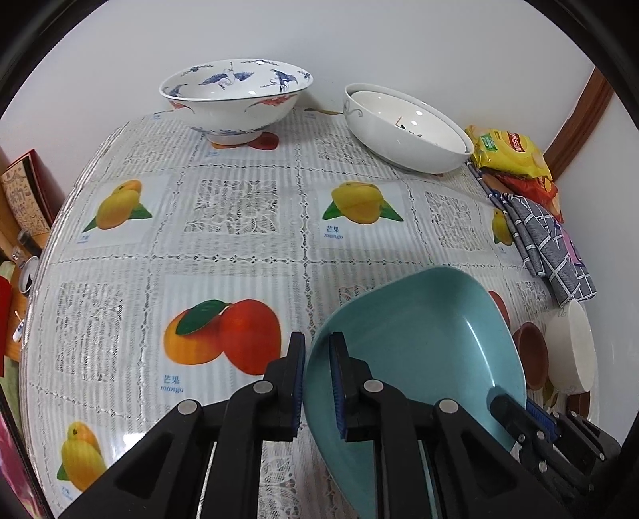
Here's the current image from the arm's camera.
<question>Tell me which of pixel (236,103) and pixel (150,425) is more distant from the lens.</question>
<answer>Farther: pixel (236,103)</answer>
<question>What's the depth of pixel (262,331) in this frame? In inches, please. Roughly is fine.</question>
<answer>Somewhere near 6 in.</answer>
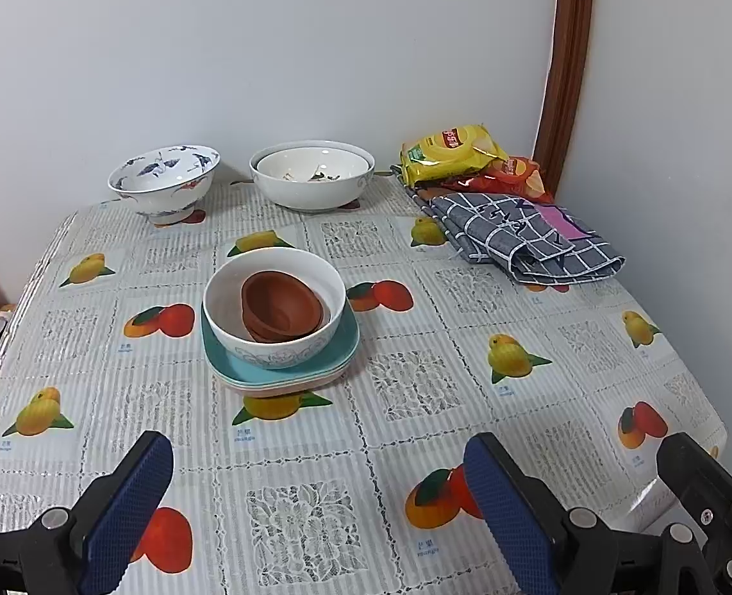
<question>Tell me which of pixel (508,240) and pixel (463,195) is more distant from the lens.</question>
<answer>Farther: pixel (463,195)</answer>
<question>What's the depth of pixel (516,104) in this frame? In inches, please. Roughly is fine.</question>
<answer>Somewhere near 29 in.</answer>
